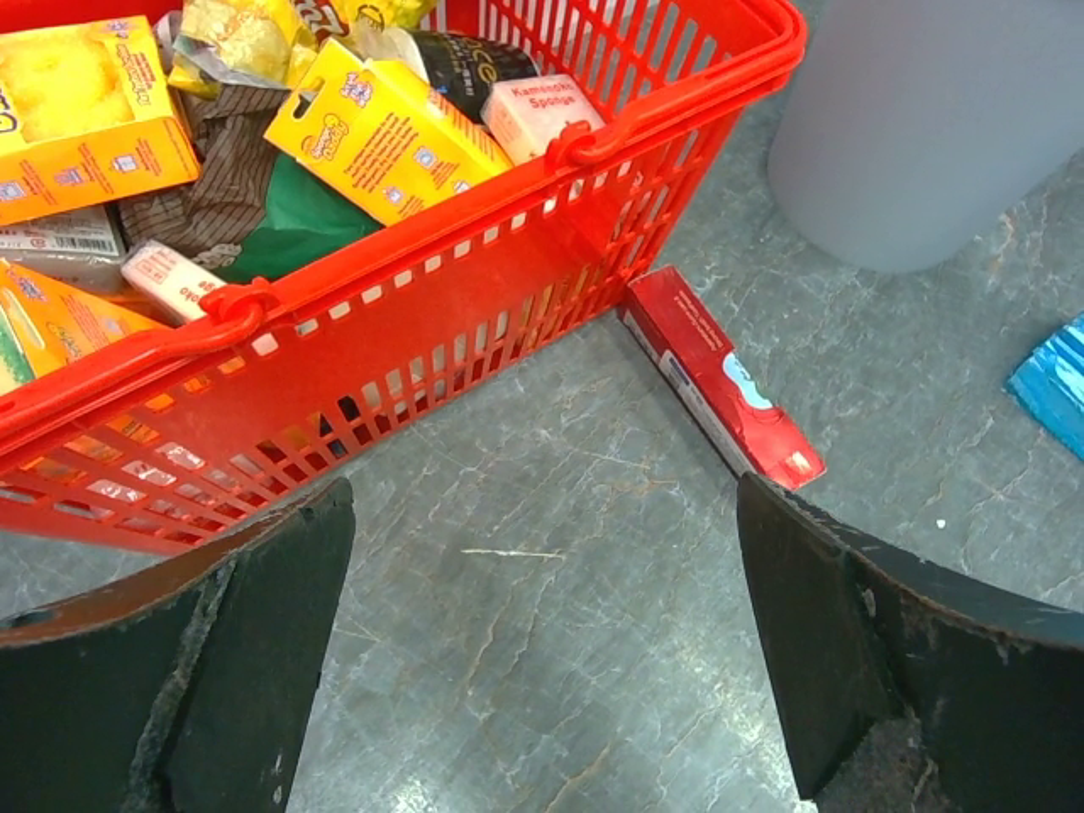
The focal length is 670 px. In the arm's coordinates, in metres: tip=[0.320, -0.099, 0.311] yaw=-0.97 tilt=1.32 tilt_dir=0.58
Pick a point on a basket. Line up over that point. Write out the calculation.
Basket: at (153, 444)
Going straight down, the gripper lands at: (527, 650)
Error right in the picture ≈ -0.165 m
Error up in the picture ≈ 0.065 m
Picture right, in the arm's axes = (cos(yaw), sin(yaw)) = (cos(-0.97), sin(-0.97)) = (0.565, -0.825)
Picture up, in the arm's axes = (-sin(yaw), cos(yaw)) = (0.825, 0.565)
Move = error right · picture right + error up · picture up = -0.165 · (0.565, -0.825) + 0.065 · (0.825, 0.565) = (-0.040, 0.173) m
New position = tip + move = (0.320, -0.099) + (-0.040, 0.173) = (0.280, 0.074) m
Length of the move = √((-0.040)² + 0.173²) = 0.178 m
Lined up already (within 0.02 m)? 0.178 ≥ 0.02, so no
